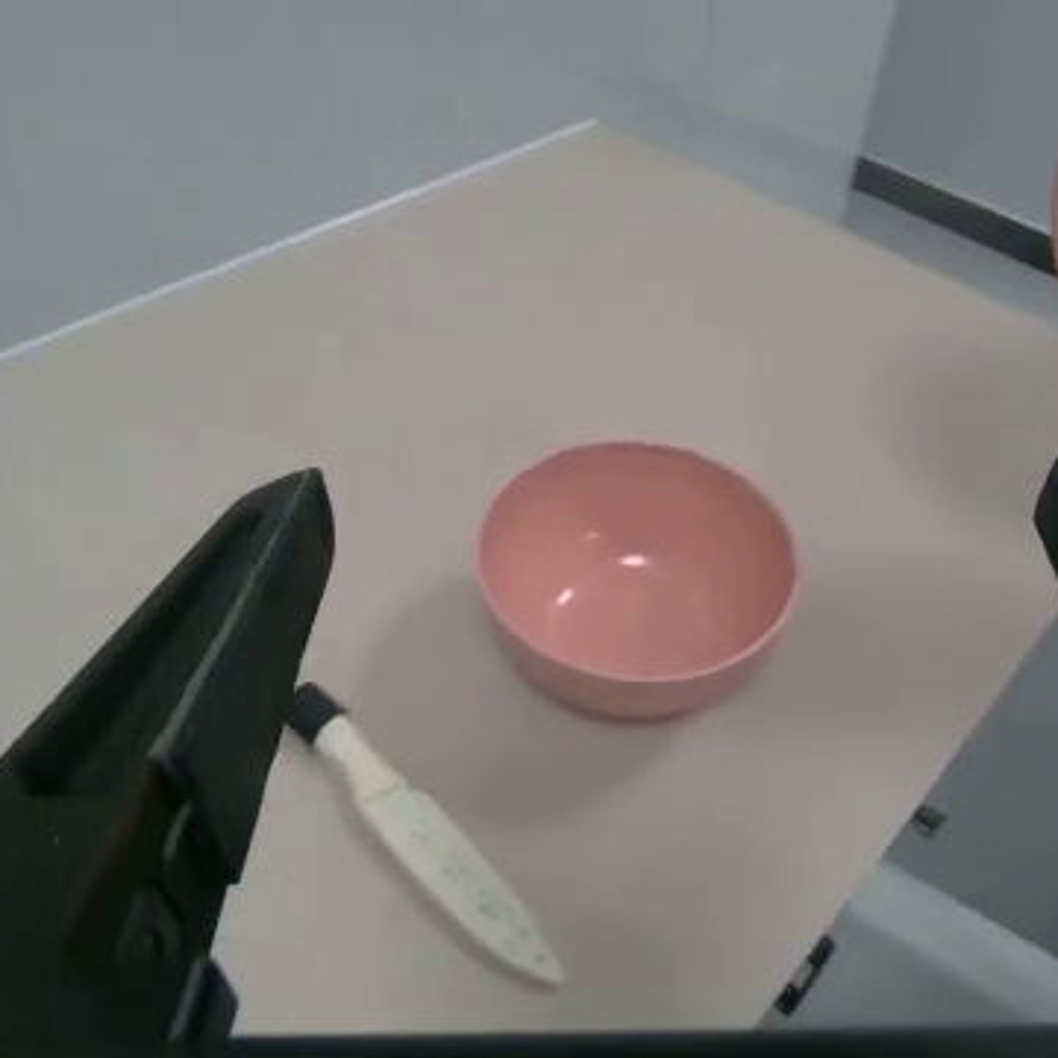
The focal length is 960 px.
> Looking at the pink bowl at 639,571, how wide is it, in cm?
14.8 cm
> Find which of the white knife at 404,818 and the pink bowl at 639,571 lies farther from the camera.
the pink bowl
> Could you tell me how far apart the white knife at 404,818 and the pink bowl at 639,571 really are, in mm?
175 mm
